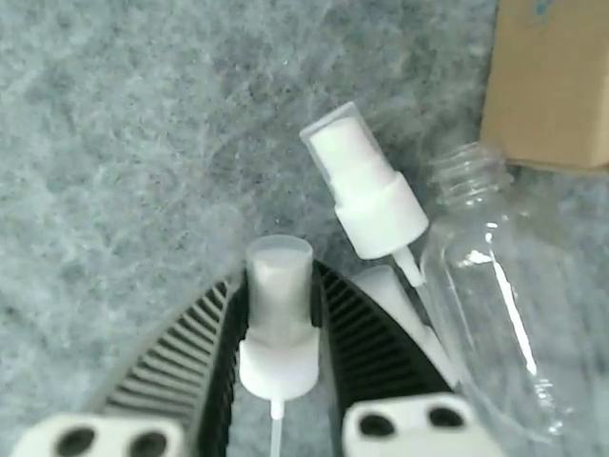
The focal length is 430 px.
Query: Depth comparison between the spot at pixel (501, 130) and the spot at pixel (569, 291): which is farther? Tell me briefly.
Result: It's the spot at pixel (569, 291).
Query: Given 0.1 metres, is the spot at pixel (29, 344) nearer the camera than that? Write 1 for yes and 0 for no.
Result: 0
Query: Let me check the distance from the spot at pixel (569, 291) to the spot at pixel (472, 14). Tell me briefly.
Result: Looks like 0.095 metres.
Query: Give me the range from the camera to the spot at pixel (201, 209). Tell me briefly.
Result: That's 0.137 metres.
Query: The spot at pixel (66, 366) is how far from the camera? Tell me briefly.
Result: Its depth is about 0.143 metres.
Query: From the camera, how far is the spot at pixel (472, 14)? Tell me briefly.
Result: 0.131 metres or so.
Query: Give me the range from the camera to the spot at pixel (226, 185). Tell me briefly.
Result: I'd estimate 0.136 metres.
